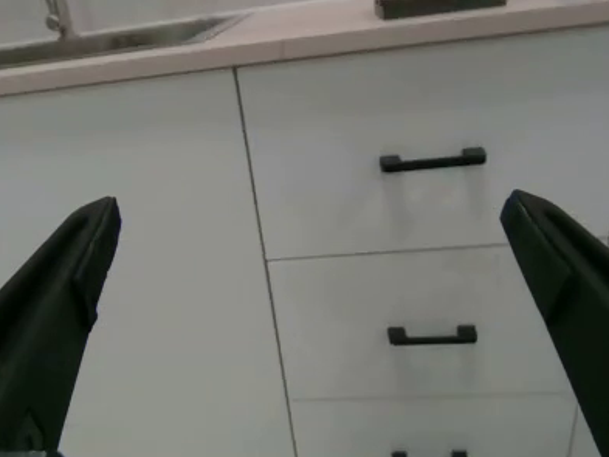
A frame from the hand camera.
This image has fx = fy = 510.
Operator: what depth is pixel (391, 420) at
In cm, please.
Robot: 67.8 centimetres
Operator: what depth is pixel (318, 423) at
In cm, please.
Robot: 68.5 centimetres
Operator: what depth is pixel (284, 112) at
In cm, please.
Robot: 51.5 centimetres
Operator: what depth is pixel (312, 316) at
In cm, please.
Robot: 61.4 centimetres
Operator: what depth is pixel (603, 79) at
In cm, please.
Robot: 49.3 centimetres
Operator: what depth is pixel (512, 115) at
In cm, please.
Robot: 51.0 centimetres
